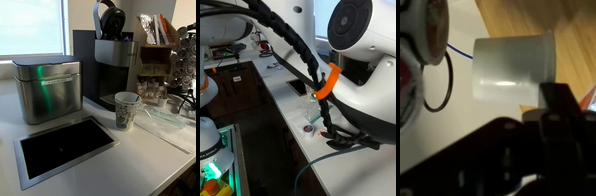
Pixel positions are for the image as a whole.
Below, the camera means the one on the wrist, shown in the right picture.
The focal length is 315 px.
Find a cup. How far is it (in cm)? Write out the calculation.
Pixel: (511, 69)
Edge pixels: (472, 71), (555, 71)
Apparent size = 555 - 472 = 83 px
Actual size: about 4.8 cm
Distance = focal length * actual size / apparent size = 315 * 4.8 / 83 = 18.2 cm
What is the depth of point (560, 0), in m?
0.234
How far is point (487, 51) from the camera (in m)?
0.185
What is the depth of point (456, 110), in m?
0.882
